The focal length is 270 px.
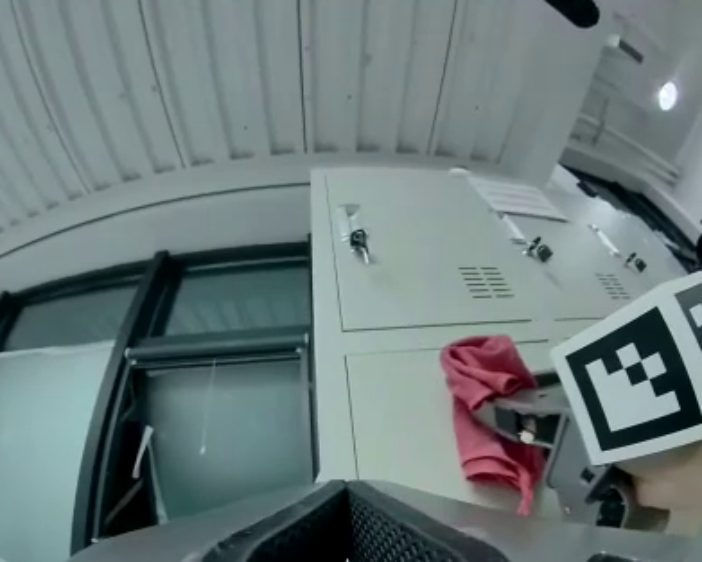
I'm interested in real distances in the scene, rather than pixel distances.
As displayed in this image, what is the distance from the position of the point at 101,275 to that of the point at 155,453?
1325mm

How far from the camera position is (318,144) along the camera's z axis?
60.89 inches

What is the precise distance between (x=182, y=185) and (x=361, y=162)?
101.5 cm

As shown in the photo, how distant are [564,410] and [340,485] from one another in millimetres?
120

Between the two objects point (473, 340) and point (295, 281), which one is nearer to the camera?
point (473, 340)

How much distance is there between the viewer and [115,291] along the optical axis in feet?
4.826

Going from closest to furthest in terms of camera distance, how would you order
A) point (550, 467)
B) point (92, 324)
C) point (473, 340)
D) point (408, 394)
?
point (550, 467) < point (473, 340) < point (408, 394) < point (92, 324)

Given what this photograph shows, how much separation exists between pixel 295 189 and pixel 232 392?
1075mm

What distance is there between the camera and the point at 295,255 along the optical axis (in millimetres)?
1658

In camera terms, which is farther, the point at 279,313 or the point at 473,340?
the point at 279,313

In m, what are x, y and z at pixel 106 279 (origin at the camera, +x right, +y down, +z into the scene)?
(-1.643, -0.102, 1.486)

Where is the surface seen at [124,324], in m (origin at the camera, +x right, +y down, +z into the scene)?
(-1.106, 0.156, 1.083)

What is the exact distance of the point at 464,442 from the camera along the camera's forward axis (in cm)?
19.7

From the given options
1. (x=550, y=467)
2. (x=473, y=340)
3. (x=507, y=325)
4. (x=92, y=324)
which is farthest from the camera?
(x=92, y=324)

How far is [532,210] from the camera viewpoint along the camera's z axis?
1.758 feet

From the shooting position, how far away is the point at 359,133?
1.527 metres

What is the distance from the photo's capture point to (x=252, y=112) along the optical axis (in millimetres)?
1363

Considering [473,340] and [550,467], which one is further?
[473,340]

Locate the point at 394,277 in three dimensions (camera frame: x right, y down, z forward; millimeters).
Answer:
(57, -6, 361)

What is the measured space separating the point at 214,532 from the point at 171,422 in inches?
50.18

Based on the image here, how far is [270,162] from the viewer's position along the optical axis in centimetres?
152.1

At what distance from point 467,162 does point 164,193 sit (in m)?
1.788

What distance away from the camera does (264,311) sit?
1.429 m
